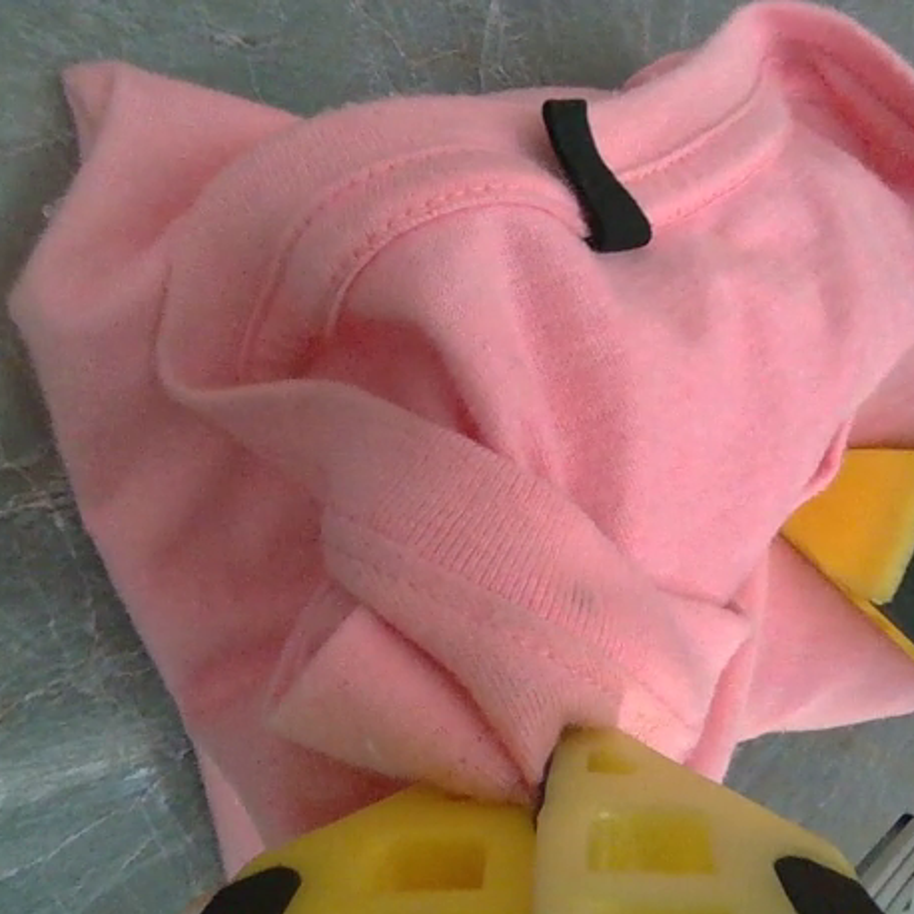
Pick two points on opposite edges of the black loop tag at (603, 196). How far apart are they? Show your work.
Physical span ≈ 2.3 cm
Edges: (568, 99), (624, 251)
Apparent span = √((624 − 568)² + (251 − 99)²) = 162 px
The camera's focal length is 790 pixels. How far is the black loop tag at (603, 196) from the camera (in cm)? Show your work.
Depth = focal length × physical span ÷ apparent span = 790 × 2.3 ÷ 162 = 11.2 cm
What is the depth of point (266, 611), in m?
0.108
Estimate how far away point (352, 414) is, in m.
0.084
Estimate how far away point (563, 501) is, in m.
0.084
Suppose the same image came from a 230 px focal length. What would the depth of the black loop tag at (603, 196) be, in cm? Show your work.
Depth = focal length × physical span ÷ apparent span = 230 × 2.3 ÷ 162 = 3.3 cm
